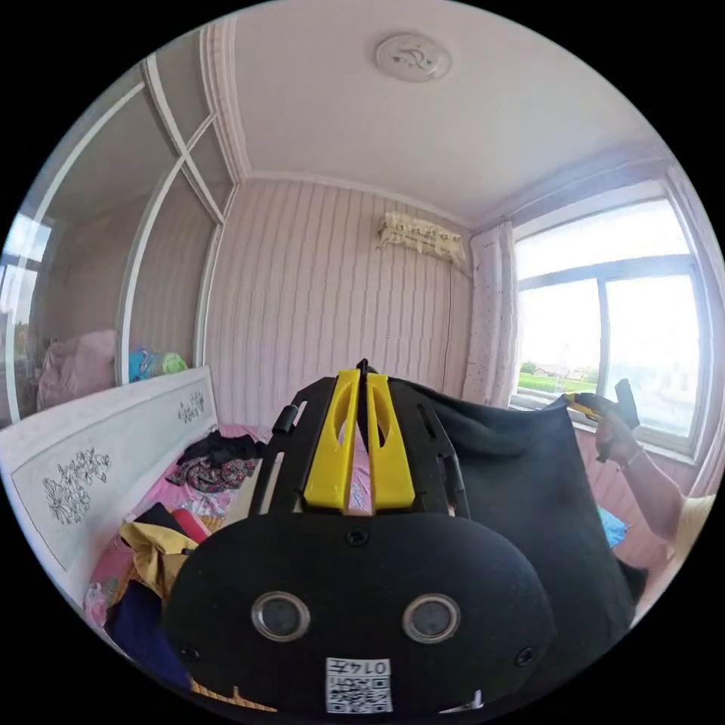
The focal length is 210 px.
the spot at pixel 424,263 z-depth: 2.0 m
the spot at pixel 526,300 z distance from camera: 1.8 m
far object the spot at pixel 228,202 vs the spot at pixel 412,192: the spot at pixel 412,192
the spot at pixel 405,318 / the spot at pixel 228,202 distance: 2.1 m
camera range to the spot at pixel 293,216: 1.6 m
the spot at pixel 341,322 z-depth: 1.9 m
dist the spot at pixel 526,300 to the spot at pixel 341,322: 2.0 m
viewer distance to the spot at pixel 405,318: 2.1 m
